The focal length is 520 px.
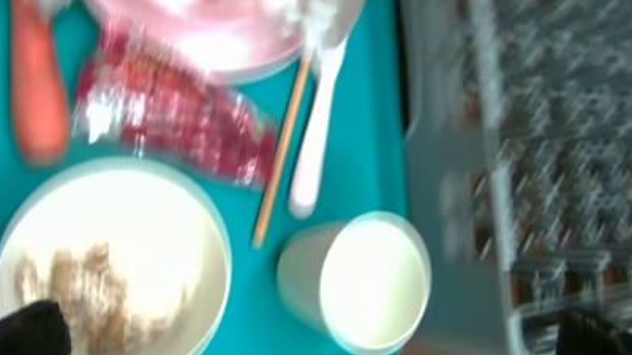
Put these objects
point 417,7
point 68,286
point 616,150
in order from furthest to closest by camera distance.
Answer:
point 616,150 → point 417,7 → point 68,286

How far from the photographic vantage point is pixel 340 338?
0.289 m

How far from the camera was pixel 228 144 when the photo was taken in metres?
0.335

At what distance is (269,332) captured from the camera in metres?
0.358

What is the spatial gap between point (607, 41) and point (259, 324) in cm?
42.1

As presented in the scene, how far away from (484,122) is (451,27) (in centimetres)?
7.8

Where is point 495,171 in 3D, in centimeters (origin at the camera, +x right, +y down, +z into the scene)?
(11.7, -0.4, 33.8)

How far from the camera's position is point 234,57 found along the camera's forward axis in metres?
0.349

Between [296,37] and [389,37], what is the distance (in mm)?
87

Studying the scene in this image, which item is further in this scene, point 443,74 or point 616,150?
point 616,150

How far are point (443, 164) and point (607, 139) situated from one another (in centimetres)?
24.1

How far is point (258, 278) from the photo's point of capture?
0.356 m

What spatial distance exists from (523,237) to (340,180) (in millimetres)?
182

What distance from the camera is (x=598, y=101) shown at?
19.81 inches

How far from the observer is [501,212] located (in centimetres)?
33.6

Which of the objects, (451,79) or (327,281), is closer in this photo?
(327,281)

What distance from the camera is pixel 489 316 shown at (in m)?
0.345

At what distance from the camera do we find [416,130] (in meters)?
0.398

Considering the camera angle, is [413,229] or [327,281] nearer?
[327,281]

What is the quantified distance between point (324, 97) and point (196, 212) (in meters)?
0.136

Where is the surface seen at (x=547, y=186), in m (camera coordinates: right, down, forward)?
(0.212, 0.008, 0.471)

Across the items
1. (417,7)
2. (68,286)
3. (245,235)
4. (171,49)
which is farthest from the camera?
(417,7)

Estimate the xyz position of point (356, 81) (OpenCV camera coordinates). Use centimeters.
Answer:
(3.2, -7.7, 40.8)
